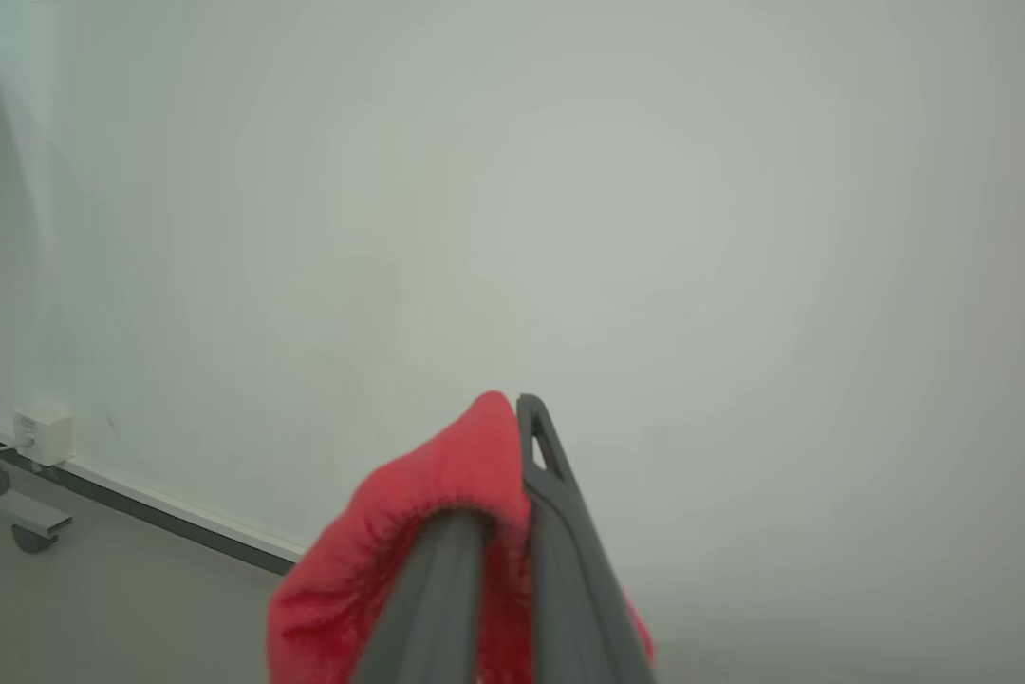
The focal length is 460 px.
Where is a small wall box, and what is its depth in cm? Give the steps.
Position in the image: (43, 435)
Edges: (42, 400), (44, 466)
Size in pixels = sqrt((44 - 42)^2 + (466 - 400)^2) = 66 px
Physical size: about 12.1 cm
Depth = focal length * physical size / size in pixels = 460 * 12.1 / 66 = 84.3 cm
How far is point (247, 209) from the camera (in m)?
0.66
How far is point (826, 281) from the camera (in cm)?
52.3
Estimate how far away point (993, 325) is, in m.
0.49
